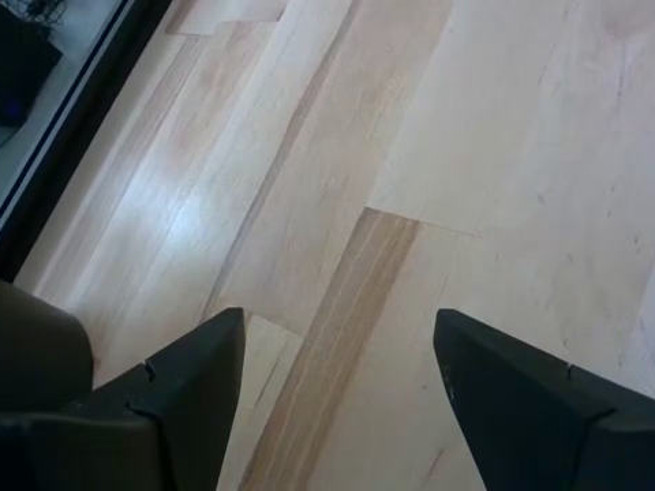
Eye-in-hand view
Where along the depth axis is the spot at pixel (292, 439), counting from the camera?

14.5 cm

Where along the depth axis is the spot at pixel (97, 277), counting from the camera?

21.2 cm

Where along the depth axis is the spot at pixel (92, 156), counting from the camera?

25.2 cm

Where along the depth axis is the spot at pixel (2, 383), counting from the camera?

15.0 cm

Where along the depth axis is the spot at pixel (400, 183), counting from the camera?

16.4 cm

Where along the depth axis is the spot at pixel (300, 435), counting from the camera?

14.5 cm

